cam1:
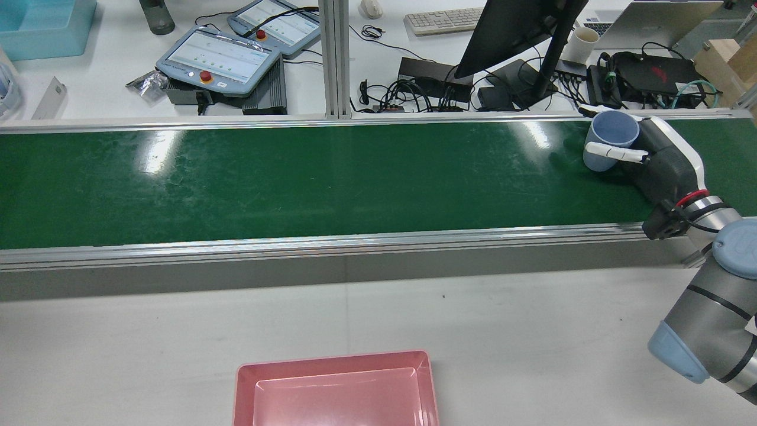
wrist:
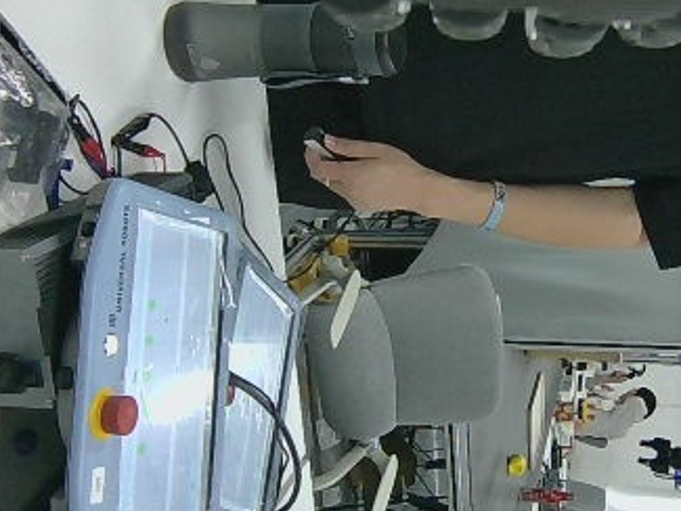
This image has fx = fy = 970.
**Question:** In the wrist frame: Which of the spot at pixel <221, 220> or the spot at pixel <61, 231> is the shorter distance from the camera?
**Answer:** the spot at pixel <61, 231>

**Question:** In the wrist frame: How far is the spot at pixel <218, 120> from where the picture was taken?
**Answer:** 104.9cm

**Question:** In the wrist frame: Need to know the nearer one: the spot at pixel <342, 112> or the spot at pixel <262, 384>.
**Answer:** the spot at pixel <262, 384>

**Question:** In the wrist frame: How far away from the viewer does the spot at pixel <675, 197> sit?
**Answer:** 108.9cm

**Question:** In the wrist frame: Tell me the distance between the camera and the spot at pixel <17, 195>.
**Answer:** 75.3cm

